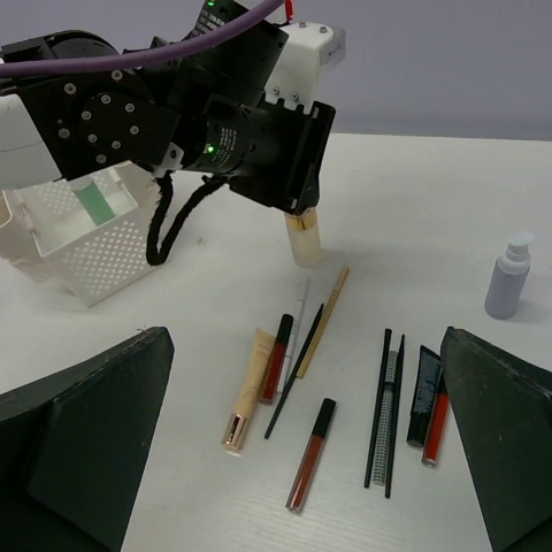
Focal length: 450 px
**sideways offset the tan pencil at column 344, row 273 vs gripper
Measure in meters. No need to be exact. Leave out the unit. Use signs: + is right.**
+0.05

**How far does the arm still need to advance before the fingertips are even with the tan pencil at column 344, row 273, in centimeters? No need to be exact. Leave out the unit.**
27

